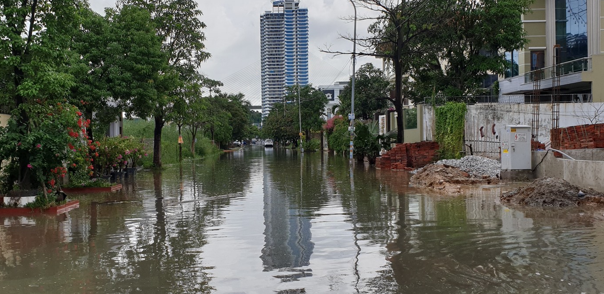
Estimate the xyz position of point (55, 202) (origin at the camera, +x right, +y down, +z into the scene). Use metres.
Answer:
(-6.00, 1.34, 13.19)

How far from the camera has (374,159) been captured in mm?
35082

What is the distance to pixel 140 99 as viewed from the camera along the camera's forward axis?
22.7 m

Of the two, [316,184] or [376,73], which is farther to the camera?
[376,73]

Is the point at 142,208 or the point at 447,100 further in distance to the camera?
the point at 447,100

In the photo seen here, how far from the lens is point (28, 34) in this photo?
13.2 metres

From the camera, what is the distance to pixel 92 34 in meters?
21.3

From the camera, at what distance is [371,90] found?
47553mm

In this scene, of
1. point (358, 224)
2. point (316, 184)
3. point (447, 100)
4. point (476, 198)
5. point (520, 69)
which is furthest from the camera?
point (520, 69)

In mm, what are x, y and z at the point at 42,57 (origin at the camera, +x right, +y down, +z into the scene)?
(-6325, -2183, 13190)

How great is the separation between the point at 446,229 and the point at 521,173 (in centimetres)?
1139

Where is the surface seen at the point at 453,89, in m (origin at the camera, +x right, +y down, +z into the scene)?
(9.72, -3.70, 37.25)

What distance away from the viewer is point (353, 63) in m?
37.7

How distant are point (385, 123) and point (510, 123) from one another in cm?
1919

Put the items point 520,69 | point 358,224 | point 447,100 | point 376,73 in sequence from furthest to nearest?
point 376,73 > point 520,69 > point 447,100 > point 358,224

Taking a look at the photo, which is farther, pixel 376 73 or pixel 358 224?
pixel 376 73

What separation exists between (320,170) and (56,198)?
56.9 ft

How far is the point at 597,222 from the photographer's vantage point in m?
11.2

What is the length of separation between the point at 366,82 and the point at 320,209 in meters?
35.5

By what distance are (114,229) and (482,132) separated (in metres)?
20.6

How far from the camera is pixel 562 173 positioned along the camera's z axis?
60.4ft

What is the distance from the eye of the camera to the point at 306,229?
10.6 meters

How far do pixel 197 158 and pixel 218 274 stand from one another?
45819 millimetres
